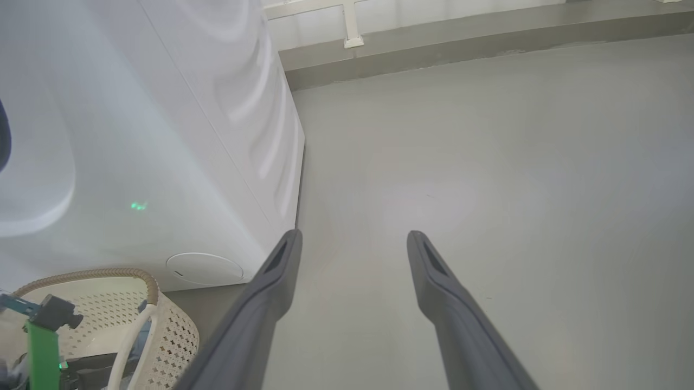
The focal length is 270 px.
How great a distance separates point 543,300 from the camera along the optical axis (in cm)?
37.6

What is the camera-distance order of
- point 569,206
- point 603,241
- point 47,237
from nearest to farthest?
point 47,237
point 603,241
point 569,206

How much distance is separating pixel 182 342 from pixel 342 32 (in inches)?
44.27

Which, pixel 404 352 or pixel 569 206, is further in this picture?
pixel 569 206

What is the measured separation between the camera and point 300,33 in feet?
3.359

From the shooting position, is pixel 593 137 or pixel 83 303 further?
pixel 593 137

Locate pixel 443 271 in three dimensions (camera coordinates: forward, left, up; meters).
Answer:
(0.088, -0.033, -0.018)

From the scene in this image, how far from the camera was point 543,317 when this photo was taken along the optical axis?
361mm

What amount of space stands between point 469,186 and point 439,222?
118 mm

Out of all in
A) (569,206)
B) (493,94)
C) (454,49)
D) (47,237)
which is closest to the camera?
(47,237)

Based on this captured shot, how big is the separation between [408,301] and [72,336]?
1.883 ft

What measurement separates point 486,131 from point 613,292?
17.02 inches

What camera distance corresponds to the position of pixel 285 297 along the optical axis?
0.087 m

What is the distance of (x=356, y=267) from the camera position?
46.9 cm

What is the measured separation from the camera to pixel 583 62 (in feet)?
2.598

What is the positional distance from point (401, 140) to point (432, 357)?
515mm

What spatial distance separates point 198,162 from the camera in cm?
26.5

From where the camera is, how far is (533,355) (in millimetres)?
334

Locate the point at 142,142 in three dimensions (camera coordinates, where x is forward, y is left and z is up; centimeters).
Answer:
(24.0, 18.3, 6.7)

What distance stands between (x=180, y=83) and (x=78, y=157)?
0.402 feet

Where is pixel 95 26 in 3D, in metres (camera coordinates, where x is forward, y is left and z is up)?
(0.172, 0.168, 0.130)

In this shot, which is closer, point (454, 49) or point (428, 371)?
point (428, 371)

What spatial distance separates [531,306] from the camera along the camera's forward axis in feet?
1.228
